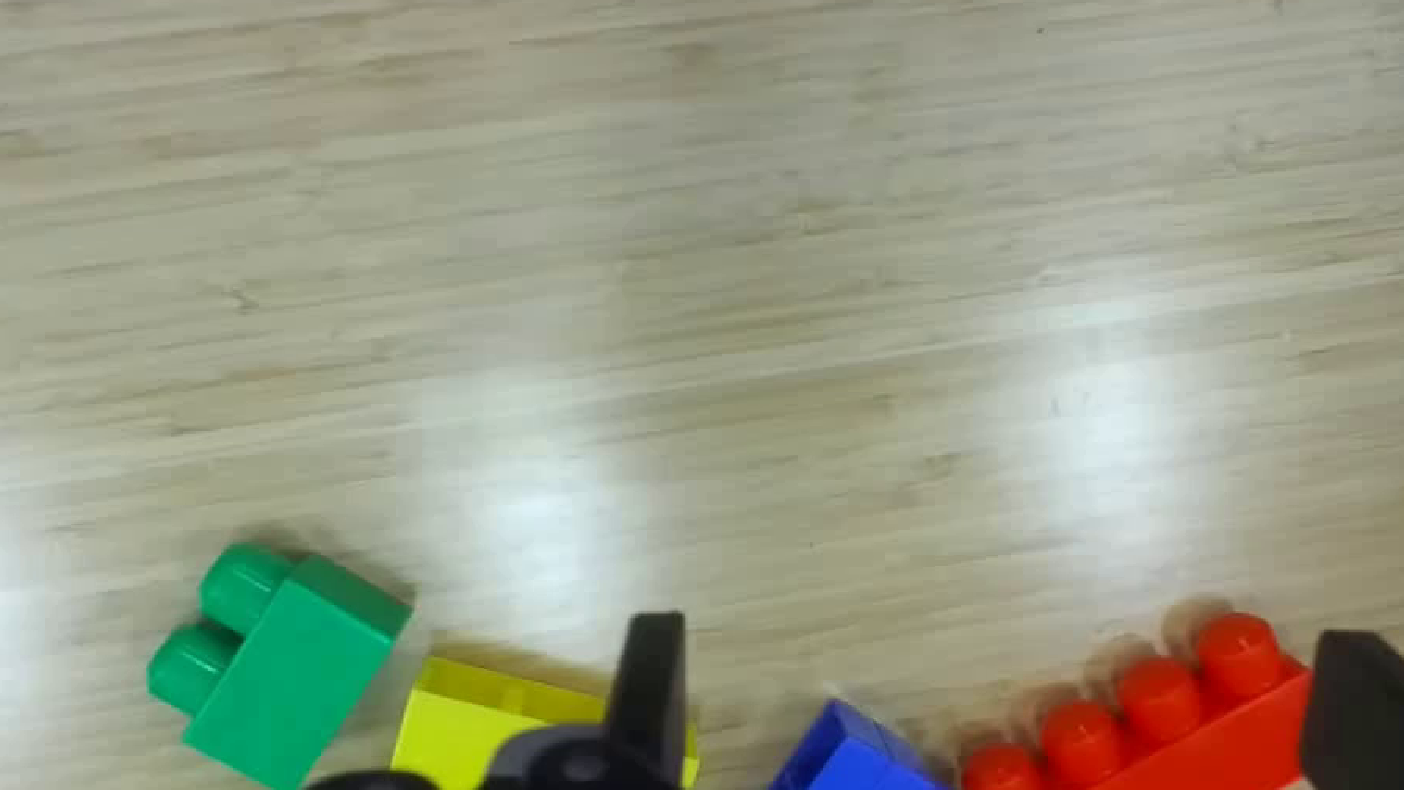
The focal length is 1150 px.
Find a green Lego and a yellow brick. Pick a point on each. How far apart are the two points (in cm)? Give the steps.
Green Lego: pixel (265, 671), depth ≈ 35.1 cm
Yellow brick: pixel (474, 707), depth ≈ 36.4 cm
Difference in the image plane ≈ 6.1 cm
Depth difference = 36.4 - 35.1 = 1.3 cm
Straight-line distance = √(difference in the image plane² + depth difference²) = √(6.1² + 1.3²) = 6.2 cm
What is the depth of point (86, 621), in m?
0.371
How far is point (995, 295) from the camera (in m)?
0.385
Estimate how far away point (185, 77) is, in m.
0.336
